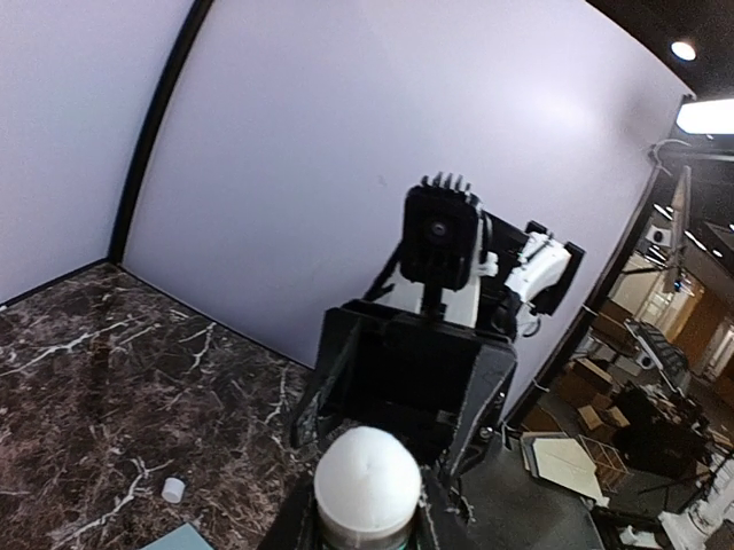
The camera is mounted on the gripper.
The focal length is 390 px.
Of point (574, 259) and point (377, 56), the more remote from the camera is point (377, 56).
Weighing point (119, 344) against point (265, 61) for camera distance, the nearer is point (119, 344).
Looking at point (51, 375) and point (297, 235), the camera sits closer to point (51, 375).
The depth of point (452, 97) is 26.4in.
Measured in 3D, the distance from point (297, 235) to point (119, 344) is 15.7in.
